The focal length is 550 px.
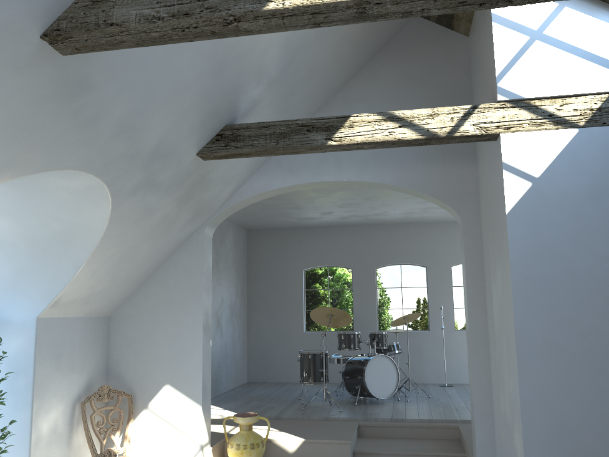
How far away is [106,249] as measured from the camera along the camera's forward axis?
4584 mm

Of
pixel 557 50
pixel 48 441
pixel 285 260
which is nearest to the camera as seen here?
pixel 557 50

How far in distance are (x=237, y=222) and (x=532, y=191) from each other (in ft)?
22.1

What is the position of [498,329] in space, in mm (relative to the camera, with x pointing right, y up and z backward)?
(1570, -815, -4479)

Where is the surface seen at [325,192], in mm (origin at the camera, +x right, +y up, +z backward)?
(292, 499, -7626)

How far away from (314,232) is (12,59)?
331 inches

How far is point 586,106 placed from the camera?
399cm

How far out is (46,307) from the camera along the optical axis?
181 inches

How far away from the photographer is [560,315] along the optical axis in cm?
380

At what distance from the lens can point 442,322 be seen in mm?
9829

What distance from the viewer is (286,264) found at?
10.8 m

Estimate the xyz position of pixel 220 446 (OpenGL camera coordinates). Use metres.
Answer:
(-0.90, -2.33, -5.92)

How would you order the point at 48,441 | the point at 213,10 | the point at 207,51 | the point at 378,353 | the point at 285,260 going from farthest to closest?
the point at 285,260, the point at 378,353, the point at 48,441, the point at 207,51, the point at 213,10

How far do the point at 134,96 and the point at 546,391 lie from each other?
3.30 metres

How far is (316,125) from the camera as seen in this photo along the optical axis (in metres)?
4.33

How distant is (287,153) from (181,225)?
4.78ft

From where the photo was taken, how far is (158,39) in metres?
2.59

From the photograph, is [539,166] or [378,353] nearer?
[539,166]

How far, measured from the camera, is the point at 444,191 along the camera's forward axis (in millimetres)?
5321

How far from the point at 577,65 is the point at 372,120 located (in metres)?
1.51

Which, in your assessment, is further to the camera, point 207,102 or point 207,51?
point 207,102

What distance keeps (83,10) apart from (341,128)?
7.23 feet

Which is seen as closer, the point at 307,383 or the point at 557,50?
the point at 557,50
